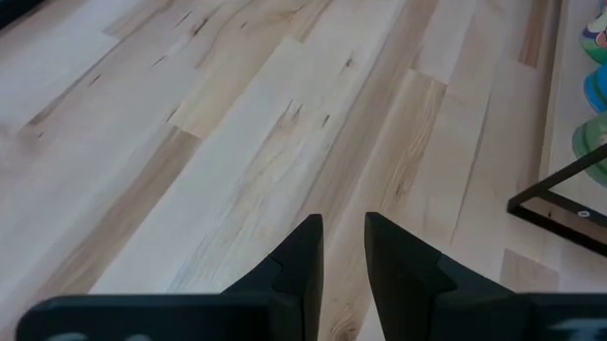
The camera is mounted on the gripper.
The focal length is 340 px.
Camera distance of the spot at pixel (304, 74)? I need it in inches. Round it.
Roughly 13 inches

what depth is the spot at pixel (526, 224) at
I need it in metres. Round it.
Roughly 0.28 metres

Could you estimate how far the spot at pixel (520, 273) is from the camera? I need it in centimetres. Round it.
Roughly 26 centimetres

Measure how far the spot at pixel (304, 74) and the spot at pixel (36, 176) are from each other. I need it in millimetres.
Roughly 239 millimetres

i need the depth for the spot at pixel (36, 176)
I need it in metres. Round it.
Roughly 0.26 metres

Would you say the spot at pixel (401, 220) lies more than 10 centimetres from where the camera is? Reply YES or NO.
YES

